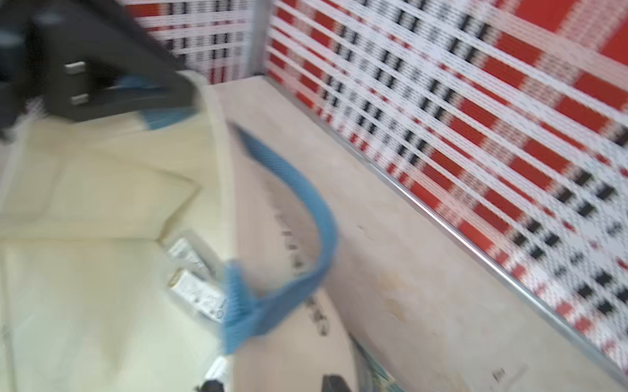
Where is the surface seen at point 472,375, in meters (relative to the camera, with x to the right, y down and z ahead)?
(0.209, 0.227, 0.491)

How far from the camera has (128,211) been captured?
0.308m

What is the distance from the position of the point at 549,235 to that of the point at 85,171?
0.648m

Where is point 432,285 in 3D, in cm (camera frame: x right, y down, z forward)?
(18.8, 13.8, 59.2)

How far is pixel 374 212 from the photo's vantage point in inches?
26.98

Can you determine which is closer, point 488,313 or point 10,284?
point 10,284

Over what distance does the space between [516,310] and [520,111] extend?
29.7cm

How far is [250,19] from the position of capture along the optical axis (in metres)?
0.842

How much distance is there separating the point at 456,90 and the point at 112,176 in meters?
0.562

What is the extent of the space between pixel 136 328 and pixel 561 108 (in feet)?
2.012

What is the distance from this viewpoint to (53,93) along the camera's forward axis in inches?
6.95

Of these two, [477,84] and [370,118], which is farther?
[370,118]

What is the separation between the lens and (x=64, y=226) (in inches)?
10.75

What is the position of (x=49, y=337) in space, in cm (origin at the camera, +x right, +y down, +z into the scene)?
(-22.4, 11.1, 26.0)

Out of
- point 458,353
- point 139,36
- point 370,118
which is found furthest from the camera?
point 370,118

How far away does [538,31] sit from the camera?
1.756ft

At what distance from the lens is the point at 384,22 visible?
2.227 ft

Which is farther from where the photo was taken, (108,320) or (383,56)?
(383,56)

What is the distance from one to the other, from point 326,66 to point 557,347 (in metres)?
0.636

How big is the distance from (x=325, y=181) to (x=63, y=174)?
0.515m

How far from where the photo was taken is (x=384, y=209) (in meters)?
0.702

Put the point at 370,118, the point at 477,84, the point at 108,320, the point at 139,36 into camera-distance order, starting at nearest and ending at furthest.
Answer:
1. the point at 139,36
2. the point at 108,320
3. the point at 477,84
4. the point at 370,118

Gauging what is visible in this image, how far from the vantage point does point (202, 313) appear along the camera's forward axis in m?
0.343
